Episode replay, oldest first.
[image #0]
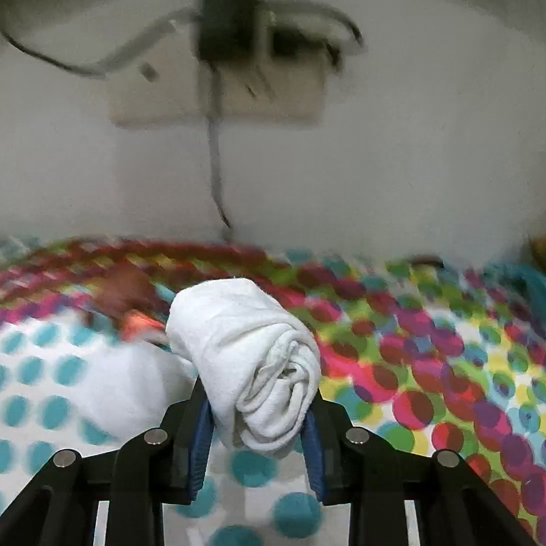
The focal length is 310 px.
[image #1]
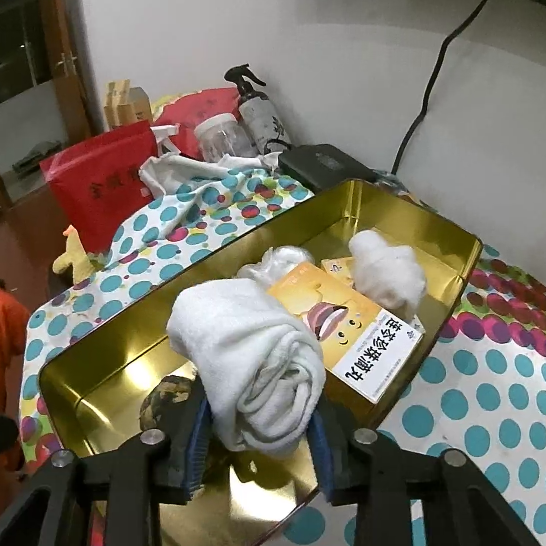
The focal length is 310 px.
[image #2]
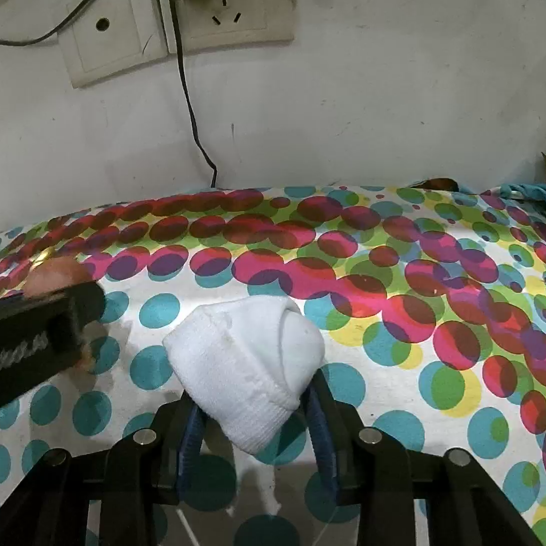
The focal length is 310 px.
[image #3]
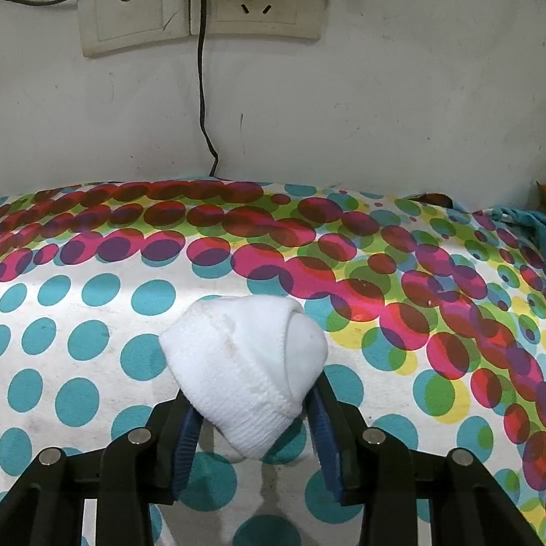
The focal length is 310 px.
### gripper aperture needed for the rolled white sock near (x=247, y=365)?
46 millimetres

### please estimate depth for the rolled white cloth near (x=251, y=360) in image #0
92 millimetres

